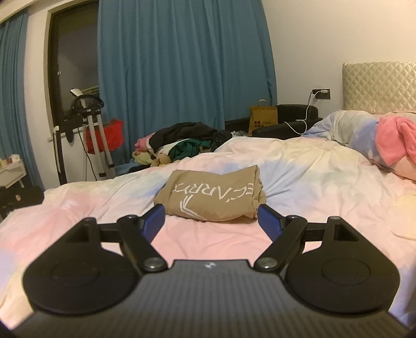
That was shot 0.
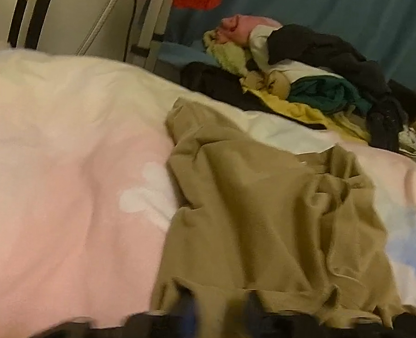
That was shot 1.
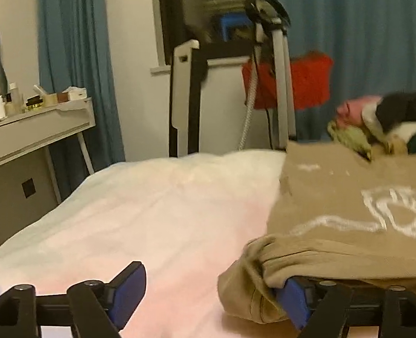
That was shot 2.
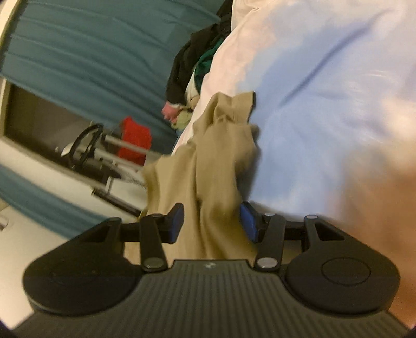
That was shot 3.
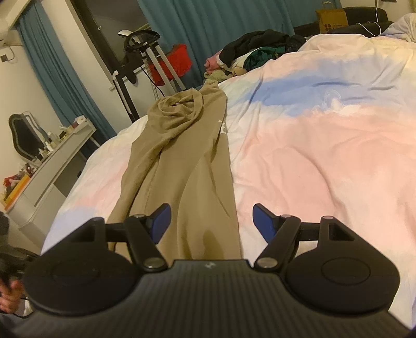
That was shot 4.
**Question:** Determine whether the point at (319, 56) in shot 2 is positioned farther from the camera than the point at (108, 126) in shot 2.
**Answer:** no

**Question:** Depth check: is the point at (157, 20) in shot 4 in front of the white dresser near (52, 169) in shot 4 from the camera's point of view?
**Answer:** no

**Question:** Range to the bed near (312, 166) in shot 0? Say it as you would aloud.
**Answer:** fifty-four centimetres

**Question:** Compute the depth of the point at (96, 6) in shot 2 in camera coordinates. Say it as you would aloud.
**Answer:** one hundred fifty-seven centimetres

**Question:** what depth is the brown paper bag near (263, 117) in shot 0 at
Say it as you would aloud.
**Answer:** one hundred sixty-eight centimetres

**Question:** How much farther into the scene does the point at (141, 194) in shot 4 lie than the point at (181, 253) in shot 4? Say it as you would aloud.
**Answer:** thirteen centimetres

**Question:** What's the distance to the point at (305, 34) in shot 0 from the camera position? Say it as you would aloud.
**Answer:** one hundred twenty-eight centimetres

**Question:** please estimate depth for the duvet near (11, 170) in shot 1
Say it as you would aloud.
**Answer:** twenty-five centimetres

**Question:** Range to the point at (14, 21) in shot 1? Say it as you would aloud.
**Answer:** one hundred one centimetres

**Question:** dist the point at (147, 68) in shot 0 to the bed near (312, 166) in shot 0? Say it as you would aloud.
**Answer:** one hundred sixty centimetres

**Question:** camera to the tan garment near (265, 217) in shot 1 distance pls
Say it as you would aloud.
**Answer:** twenty-one centimetres

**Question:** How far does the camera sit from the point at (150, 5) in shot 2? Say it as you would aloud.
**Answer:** one hundred sixty-one centimetres

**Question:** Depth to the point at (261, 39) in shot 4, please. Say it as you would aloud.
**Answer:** one hundred three centimetres

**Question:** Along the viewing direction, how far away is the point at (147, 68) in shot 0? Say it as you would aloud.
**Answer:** one hundred fifty-four centimetres

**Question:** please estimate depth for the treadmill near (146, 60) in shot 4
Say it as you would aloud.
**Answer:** one hundred seven centimetres

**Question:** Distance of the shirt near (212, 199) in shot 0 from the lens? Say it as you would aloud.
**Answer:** forty-one centimetres

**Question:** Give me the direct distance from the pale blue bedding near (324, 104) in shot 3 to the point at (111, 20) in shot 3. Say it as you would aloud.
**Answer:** one hundred fifty-seven centimetres

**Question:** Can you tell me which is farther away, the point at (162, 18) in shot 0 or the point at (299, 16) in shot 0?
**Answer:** the point at (162, 18) in shot 0

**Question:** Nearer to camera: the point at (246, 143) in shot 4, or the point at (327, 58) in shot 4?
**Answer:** the point at (246, 143) in shot 4

